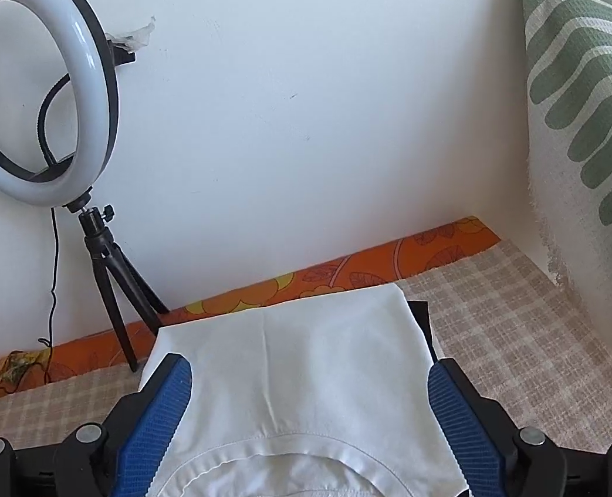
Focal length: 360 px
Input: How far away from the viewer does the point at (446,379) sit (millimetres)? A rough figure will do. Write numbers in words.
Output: Ninety-four millimetres.
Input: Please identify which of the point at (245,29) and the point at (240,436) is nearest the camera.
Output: The point at (240,436).
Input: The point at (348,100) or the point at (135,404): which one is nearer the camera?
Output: The point at (135,404).
